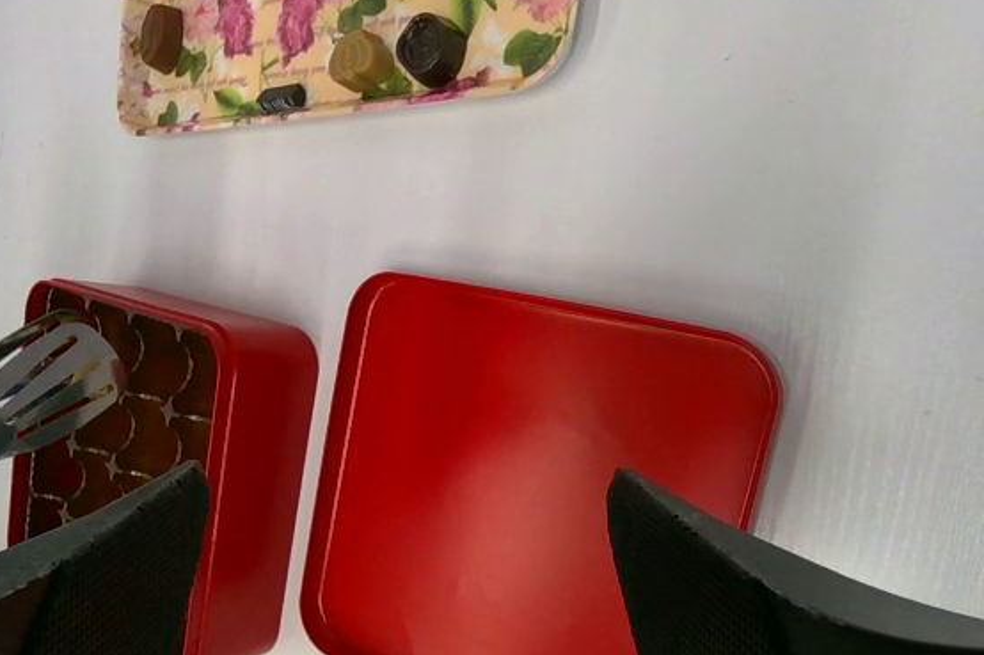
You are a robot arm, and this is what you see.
[INFO] the chocolate @ (434, 45) physical width: 3.0 cm
[INFO] range the red box @ (221, 378) to the floral tray @ (260, 32): 19.0 cm
[INFO] nearer item, the floral tray vs the red lid @ (492, 409): the red lid
